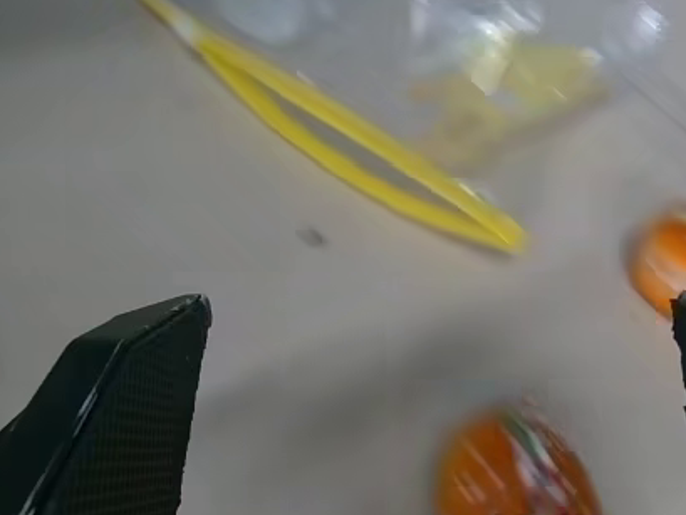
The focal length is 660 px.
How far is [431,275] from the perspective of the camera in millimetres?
243

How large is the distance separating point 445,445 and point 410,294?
0.188 ft

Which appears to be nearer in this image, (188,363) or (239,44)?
(188,363)

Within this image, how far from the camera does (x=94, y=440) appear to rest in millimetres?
65

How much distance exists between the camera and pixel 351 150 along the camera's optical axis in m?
0.274

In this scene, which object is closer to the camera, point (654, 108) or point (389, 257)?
point (389, 257)

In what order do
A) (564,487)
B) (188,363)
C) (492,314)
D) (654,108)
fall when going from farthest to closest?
(654,108)
(492,314)
(564,487)
(188,363)

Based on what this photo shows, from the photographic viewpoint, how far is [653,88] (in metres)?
0.344

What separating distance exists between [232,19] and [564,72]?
0.554ft

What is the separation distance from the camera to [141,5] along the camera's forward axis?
304 mm

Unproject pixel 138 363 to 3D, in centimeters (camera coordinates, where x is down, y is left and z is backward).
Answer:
(1.2, 2.3, -7.6)

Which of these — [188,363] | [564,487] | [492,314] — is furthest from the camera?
[492,314]

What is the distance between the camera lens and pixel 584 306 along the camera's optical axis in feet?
0.814

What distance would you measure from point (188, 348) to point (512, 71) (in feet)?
0.904

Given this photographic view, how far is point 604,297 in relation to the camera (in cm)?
25.2

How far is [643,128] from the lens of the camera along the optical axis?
12.69 inches

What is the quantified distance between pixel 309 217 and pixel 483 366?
8.5 cm

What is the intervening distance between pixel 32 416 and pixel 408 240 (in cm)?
19.4

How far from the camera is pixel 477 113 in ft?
0.990

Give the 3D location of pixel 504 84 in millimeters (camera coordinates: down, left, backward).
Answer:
(-85, -79, -318)

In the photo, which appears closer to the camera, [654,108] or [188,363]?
[188,363]

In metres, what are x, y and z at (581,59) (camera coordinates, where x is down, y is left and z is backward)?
(-0.106, -0.127, -0.343)

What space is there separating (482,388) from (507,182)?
102mm
